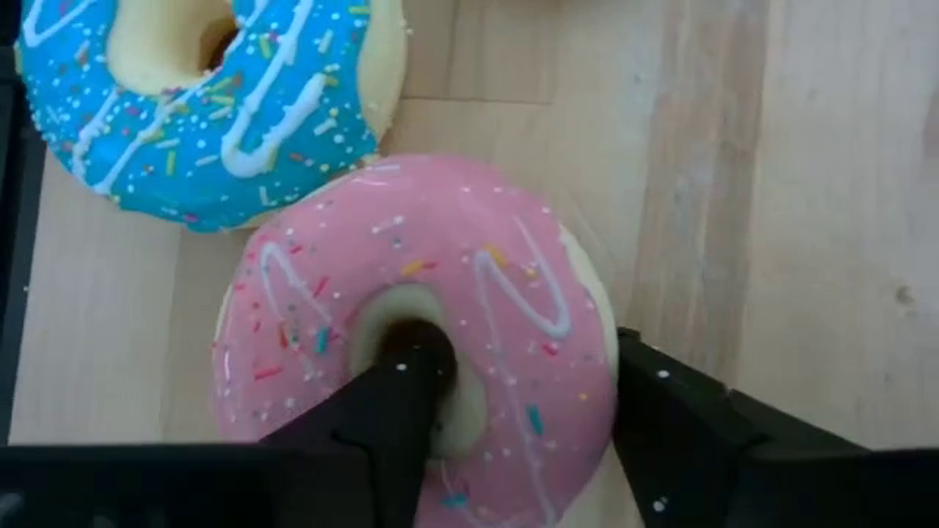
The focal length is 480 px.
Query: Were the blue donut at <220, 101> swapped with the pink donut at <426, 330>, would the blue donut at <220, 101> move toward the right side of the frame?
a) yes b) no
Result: a) yes
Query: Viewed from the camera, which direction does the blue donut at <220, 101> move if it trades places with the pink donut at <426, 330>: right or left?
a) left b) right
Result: b) right
